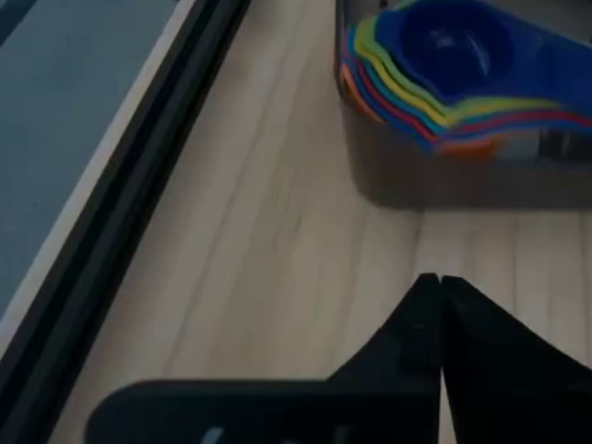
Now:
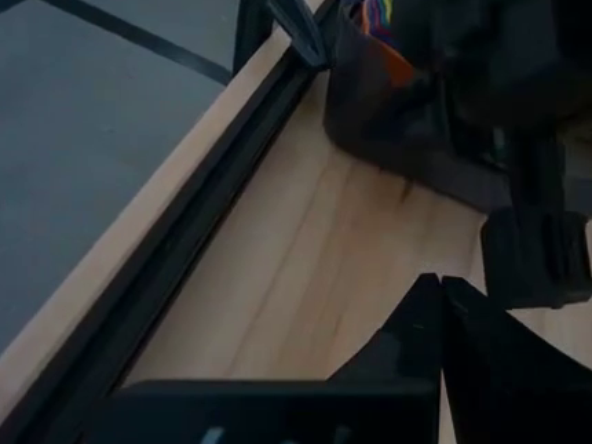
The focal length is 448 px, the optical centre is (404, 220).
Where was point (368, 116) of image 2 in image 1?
moved
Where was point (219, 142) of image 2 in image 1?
[161, 75]
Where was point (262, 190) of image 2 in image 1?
[214, 114]
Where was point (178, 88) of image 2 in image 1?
hidden
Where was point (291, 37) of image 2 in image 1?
out of view
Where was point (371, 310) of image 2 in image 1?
[329, 208]
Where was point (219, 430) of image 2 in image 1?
on the gripper
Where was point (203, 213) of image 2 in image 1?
[155, 145]
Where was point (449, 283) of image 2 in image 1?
on the gripper
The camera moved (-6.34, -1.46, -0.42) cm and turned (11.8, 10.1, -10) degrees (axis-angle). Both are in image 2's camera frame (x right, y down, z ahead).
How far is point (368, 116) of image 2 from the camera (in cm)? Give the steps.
Same point in image 1: it moved, so can't triangulate
Estimated depth: about 24.1 cm
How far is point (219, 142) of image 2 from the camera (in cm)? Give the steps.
Same point in image 1: (161, 75)
Lens distortion: small
Without the rotation = (161, 75) rotated by (-11.8, -10.1, 10) degrees = (89, 113)
Parallax in x = 89 - 219 = -130 px
Pixels from centre = 89 - 404 = -315 px
Depth = (focal length * move right - pixels from centre * move ahead) / parallax = (448 * (-6.34) - (-315) * (-0.42)) / (-130) = (-2840.32 - 132.3) / (-130) = -2972.62 / (-130) = 22.9 cm
